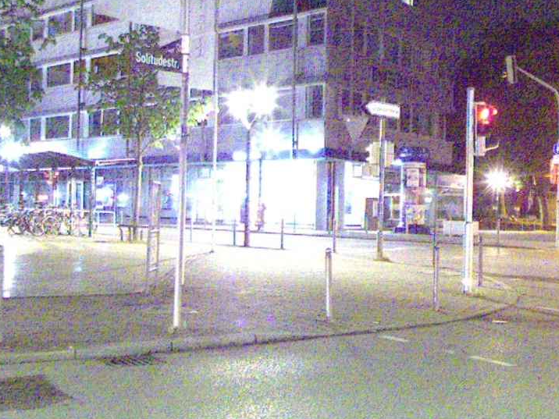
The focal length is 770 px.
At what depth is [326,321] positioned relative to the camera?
30.8 ft

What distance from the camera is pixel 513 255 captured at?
21.8 metres

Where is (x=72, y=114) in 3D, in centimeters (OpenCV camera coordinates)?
(-1428, -632, 5236)

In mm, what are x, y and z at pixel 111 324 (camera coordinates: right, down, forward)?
(-1842, 1197, 8329)

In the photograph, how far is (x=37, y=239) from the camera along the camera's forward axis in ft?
65.8

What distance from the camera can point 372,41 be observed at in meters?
42.3

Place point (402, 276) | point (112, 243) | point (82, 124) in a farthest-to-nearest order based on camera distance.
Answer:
point (82, 124), point (112, 243), point (402, 276)

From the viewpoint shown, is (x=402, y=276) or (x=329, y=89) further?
(x=329, y=89)

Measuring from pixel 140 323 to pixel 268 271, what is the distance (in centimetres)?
641

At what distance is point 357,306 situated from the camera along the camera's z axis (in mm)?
10655

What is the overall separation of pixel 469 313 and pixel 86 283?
5.67 m

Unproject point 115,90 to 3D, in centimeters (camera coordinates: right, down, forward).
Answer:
(-476, -330, 2203)

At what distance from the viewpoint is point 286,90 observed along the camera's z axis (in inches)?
1592

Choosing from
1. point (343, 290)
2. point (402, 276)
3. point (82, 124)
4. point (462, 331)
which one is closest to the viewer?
point (462, 331)

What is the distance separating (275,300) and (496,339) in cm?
336

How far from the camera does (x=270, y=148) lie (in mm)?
39747

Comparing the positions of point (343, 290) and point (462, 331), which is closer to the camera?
point (462, 331)

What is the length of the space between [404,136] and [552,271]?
89.1ft

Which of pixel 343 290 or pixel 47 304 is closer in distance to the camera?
pixel 47 304

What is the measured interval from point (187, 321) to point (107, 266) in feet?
19.3

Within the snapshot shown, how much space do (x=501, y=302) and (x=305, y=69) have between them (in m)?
28.1

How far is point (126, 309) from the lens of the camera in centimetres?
941

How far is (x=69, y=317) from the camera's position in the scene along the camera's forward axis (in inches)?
338
